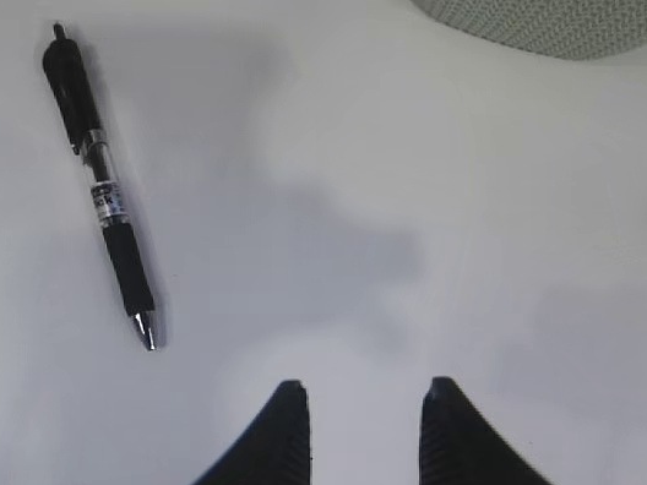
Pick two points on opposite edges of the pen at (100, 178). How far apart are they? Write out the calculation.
Actual size ≈ 13.7 cm
Opposite edges: (55, 41), (156, 344)
Size in pixels = √((156 - 55)² + (344 - 41)²) = 319 px
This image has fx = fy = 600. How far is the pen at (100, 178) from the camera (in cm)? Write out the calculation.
Depth = focal length · actual size / size in pixels = 600 · 13.7 / 319 = 25.8 cm
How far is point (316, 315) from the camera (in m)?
0.268
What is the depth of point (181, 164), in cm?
26.9
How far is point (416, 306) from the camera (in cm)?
27.7
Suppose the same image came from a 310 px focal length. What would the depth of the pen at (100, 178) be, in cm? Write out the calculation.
Depth = focal length · actual size / size in pixels = 310 · 13.7 / 319 = 13.3 cm
